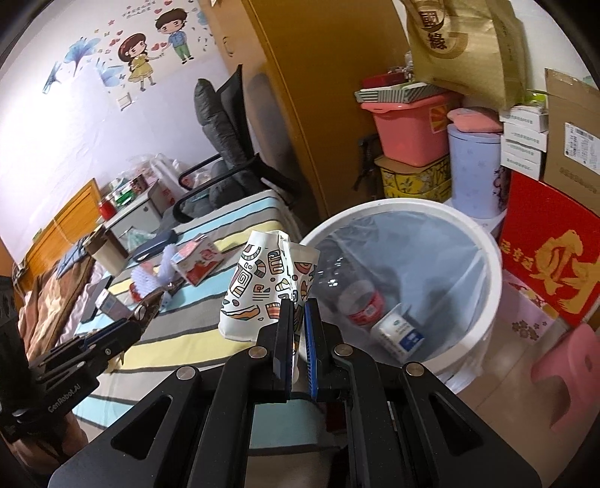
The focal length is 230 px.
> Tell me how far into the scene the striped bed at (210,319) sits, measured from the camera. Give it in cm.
Maybe 27 cm.
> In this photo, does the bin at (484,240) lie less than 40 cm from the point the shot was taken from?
yes
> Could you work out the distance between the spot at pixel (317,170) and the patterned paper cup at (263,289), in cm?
Around 64 cm, point to point.
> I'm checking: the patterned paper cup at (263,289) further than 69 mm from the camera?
yes
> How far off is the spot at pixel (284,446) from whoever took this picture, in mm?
It's 136 mm away.
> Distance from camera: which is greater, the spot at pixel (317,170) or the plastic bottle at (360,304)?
The spot at pixel (317,170), by depth.
